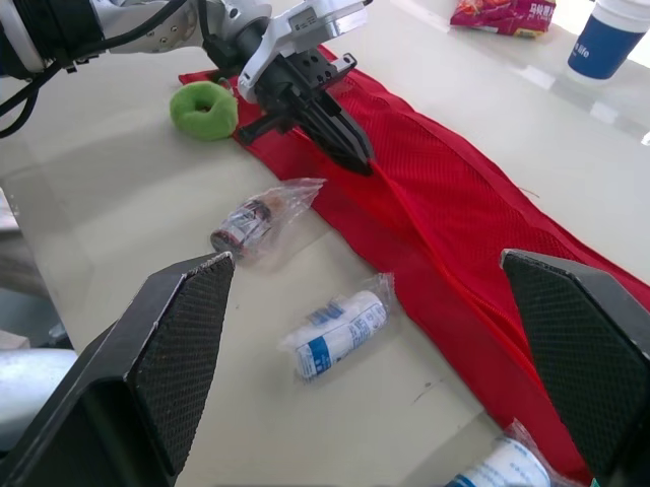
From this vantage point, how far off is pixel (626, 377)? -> 2.4 inches
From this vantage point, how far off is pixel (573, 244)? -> 12.6 inches
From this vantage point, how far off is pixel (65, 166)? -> 13.2 inches
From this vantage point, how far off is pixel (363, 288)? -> 11.2 inches
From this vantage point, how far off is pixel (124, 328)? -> 2.6 inches
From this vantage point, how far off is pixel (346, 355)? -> 10.0 inches
